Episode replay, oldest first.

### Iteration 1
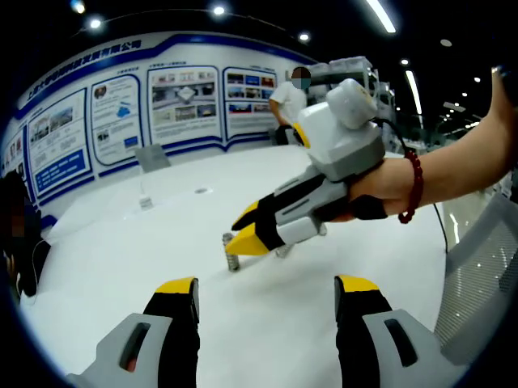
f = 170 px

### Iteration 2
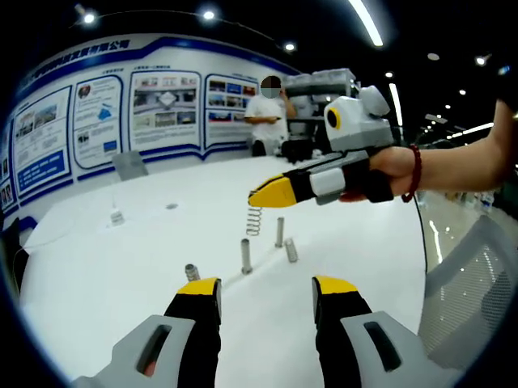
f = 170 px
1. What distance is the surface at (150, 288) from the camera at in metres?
It's 0.184 m away.
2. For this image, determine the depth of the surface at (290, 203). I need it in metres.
Its depth is about 0.163 m.
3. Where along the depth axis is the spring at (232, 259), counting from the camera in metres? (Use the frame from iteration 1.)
Maybe 0.205 m.
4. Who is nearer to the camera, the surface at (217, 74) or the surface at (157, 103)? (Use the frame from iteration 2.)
The surface at (157, 103) is in front.
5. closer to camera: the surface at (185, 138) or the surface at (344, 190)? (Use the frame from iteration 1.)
Should be the surface at (344, 190).
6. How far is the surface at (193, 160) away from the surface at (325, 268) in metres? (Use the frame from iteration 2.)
2.266 m
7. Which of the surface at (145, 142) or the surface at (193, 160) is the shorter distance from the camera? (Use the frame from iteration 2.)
The surface at (145, 142) is the nearer one.
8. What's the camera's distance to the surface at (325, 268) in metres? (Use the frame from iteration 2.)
That's 0.245 m.
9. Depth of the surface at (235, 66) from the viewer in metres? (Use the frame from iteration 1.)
The depth is 1.904 m.
